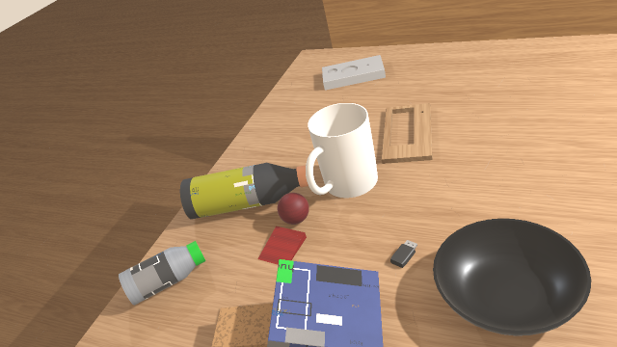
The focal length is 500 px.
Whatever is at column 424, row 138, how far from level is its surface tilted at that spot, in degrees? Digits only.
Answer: 0
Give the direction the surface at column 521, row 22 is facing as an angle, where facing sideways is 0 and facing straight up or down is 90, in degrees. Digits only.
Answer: 0
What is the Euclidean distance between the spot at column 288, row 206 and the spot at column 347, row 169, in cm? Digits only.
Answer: 9
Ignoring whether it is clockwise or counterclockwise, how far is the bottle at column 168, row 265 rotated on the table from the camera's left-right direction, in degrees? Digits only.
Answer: 28
